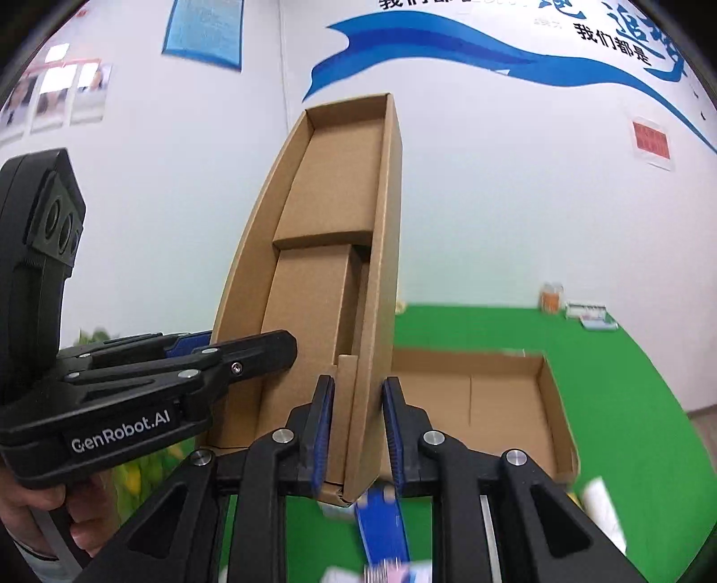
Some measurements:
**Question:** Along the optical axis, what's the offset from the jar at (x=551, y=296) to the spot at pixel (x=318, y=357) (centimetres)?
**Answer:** -76.4

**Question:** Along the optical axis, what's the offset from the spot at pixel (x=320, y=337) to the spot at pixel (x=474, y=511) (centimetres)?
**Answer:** -9.5

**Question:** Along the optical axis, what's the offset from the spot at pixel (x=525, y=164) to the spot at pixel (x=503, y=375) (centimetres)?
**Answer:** -19.5

